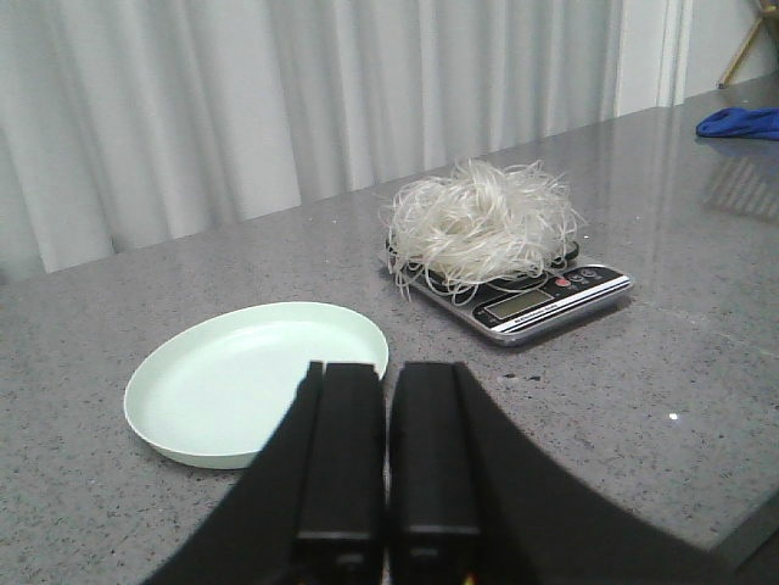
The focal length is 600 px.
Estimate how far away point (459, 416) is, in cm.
9.8
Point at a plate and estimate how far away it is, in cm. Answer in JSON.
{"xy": [209, 396], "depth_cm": 43.4}
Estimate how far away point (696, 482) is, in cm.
32.2
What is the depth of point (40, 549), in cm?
32.4
